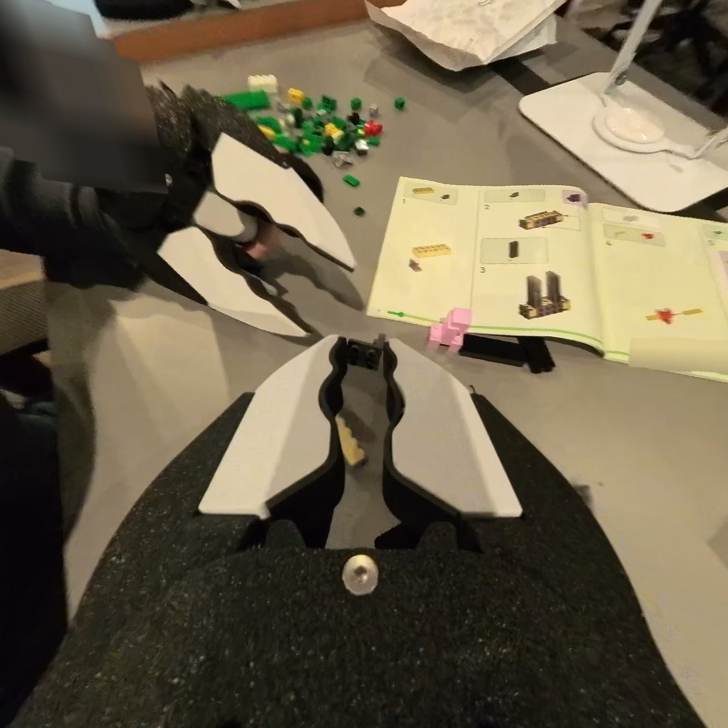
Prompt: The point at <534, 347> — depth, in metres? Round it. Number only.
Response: 0.24

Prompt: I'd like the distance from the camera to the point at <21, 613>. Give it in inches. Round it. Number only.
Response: 7

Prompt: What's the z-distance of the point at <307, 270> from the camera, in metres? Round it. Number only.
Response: 0.27

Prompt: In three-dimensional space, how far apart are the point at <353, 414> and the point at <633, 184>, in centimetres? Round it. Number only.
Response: 38

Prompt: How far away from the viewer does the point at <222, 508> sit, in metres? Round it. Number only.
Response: 0.06

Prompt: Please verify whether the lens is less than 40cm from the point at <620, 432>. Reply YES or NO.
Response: YES

